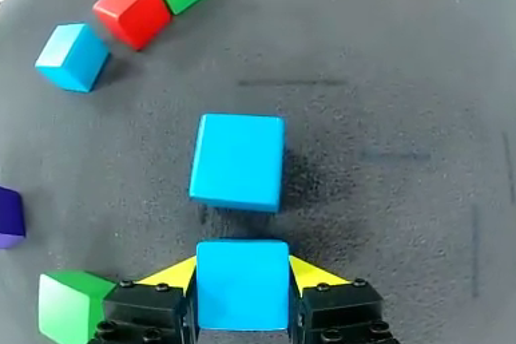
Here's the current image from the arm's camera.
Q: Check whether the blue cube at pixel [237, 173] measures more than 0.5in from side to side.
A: Yes.
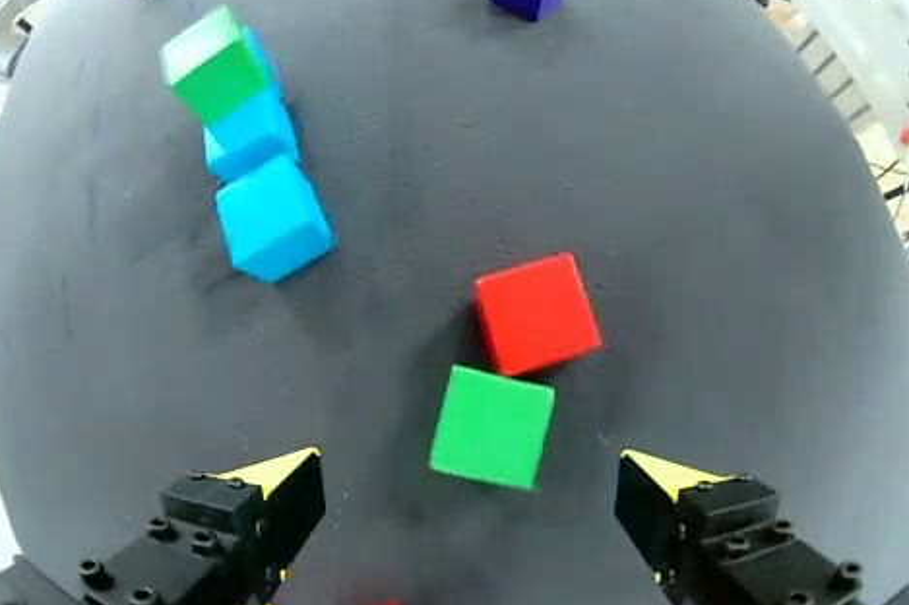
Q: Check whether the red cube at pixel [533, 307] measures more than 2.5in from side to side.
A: No.
